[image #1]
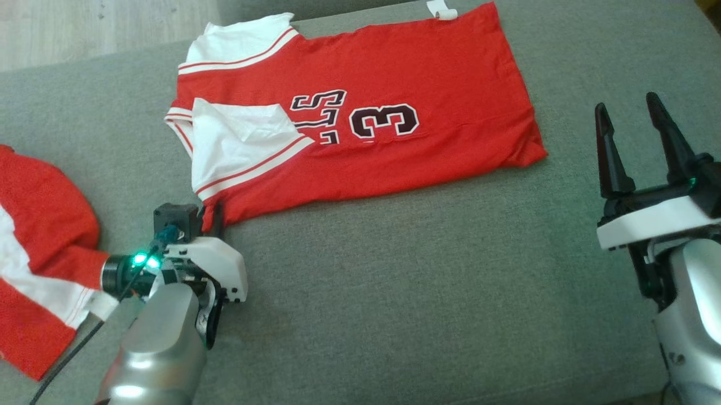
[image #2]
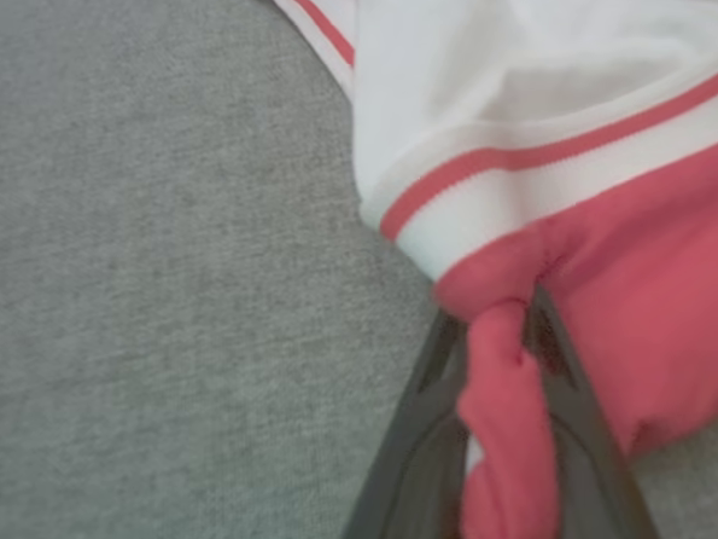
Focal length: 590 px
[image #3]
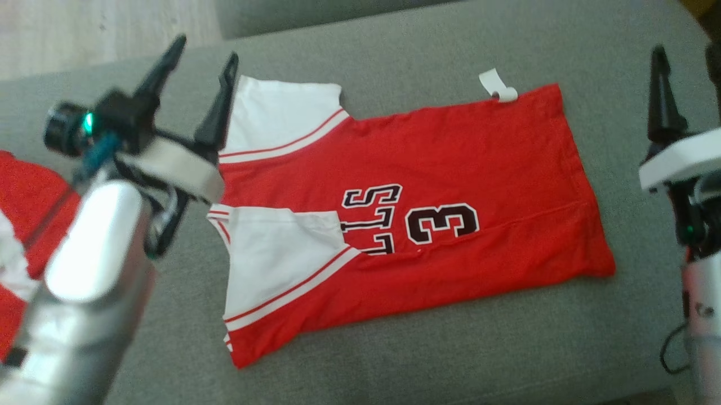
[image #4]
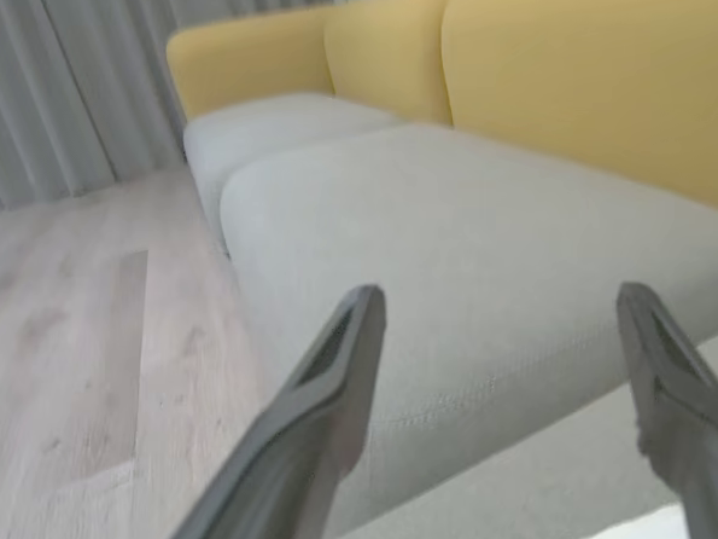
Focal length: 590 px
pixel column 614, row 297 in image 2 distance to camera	8.8 centimetres.
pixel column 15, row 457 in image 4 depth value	121.6 centimetres.
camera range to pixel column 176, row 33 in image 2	16.3 centimetres.
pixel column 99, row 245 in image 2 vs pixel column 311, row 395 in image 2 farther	Pixel column 99, row 245 in image 2.
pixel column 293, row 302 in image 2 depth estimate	10.8 centimetres.
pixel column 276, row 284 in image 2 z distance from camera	11.1 centimetres.
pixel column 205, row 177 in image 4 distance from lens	170.5 centimetres.
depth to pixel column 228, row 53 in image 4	253.3 centimetres.
